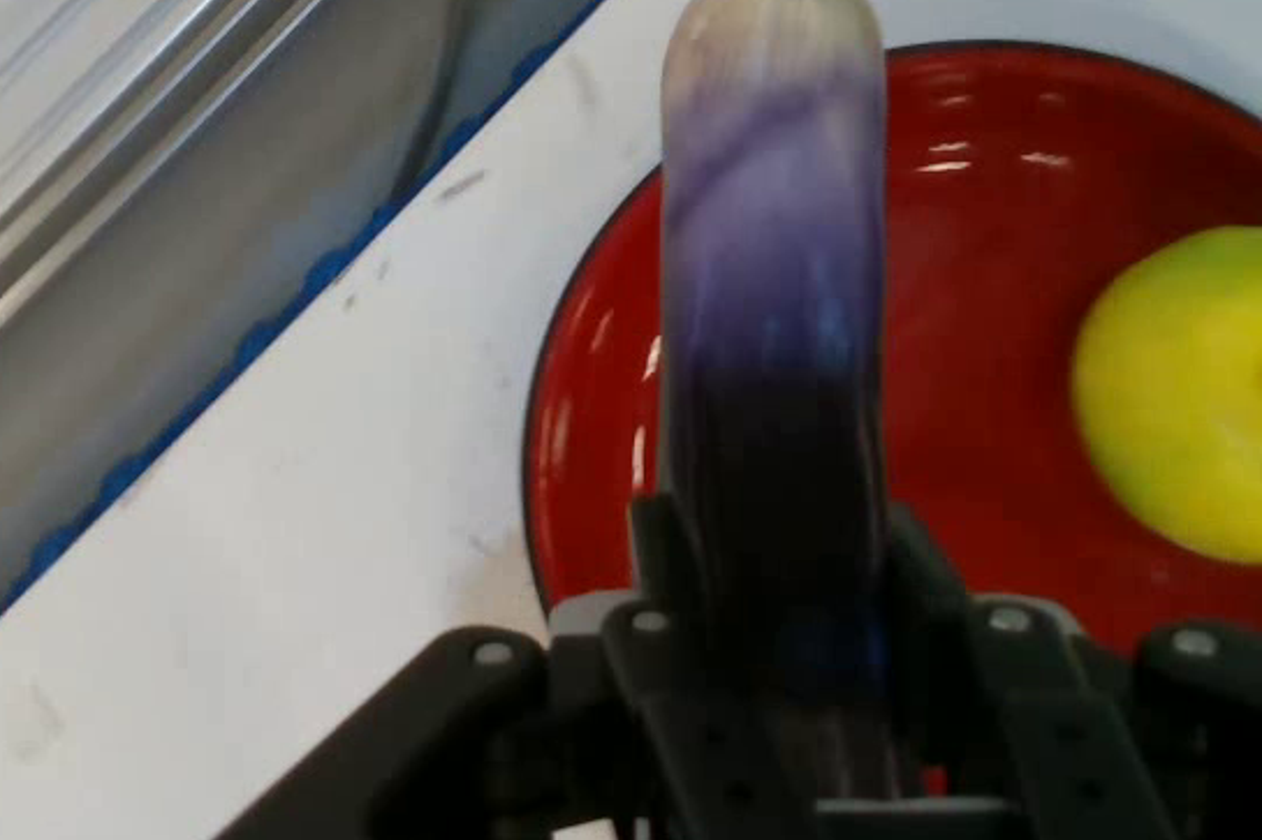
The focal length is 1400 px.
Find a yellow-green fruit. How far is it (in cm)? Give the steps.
Location: (1165, 369)
Endpoints: (1167, 248), (1167, 535)
Size in pixels = 535 - 248 = 287 px
Actual size ≈ 7.3 cm
Depth = focal length · actual size / size in pixels = 1400 · 7.3 / 287 = 35.6 cm
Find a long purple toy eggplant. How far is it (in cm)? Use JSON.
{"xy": [776, 63], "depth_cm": 15.3}
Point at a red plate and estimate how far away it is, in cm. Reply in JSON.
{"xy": [1043, 163], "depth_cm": 41.5}
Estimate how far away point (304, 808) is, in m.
0.110
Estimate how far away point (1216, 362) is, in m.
0.328
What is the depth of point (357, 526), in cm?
46.2
